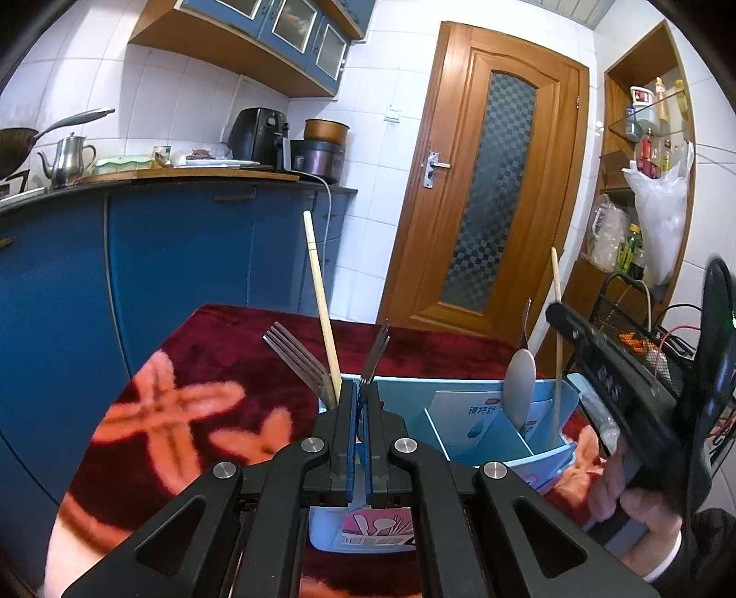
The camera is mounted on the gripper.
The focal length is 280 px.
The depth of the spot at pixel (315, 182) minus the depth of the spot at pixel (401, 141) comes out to -0.16 m.
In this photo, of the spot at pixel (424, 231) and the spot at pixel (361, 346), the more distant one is the spot at pixel (424, 231).
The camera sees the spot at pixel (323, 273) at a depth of 1.44 m.
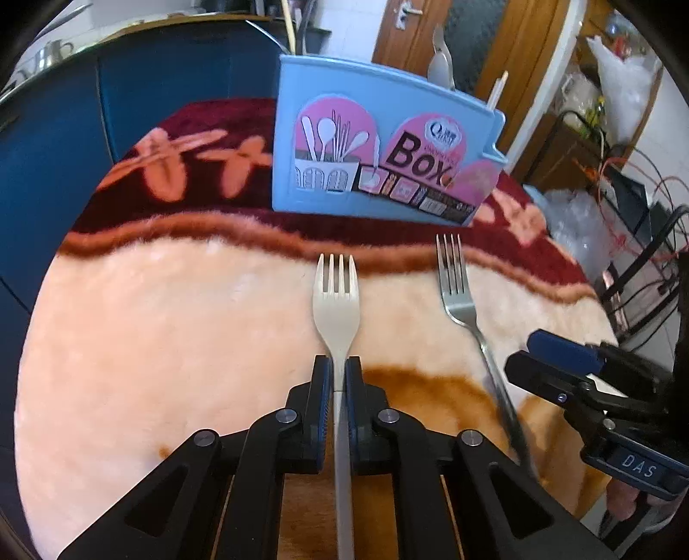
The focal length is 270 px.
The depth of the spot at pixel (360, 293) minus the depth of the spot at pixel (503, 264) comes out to -0.05 m.
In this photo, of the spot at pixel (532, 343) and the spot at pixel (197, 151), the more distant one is the spot at pixel (197, 151).
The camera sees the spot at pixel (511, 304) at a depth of 0.18 m.
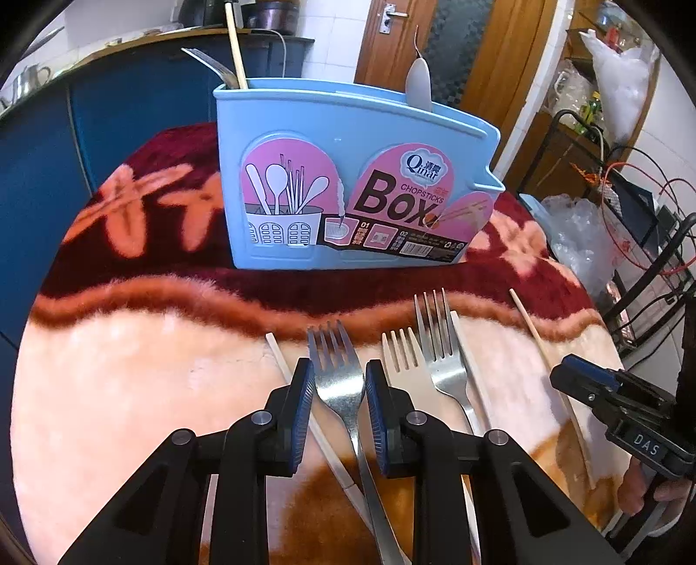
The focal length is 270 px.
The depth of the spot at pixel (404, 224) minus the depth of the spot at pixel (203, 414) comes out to 0.05 m.
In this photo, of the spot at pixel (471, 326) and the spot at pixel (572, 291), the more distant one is the spot at pixel (572, 291).
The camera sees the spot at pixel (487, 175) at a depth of 0.17 m.
